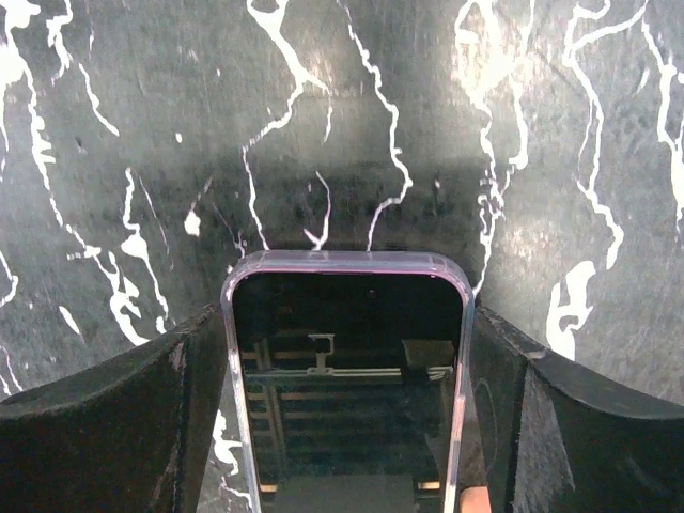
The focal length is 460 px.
The real-world distance between the spot at column 591, row 463 and the spot at column 172, row 79 is approximately 13 centimetres.
The z-distance from the camera to the spot at column 416, row 462 is 16 centimetres.
As far as I can tell, the spot at column 172, row 79 is 13 centimetres from the camera.
For the spot at column 441, row 185 versus the spot at column 591, row 463, the deeper object is the spot at column 441, row 185.
When the spot at column 577, row 448 and the spot at column 358, row 52 are compared by distance to the camera, the closer is the spot at column 577, row 448.
The scene depth at the spot at column 103, row 237 is 15 centimetres.
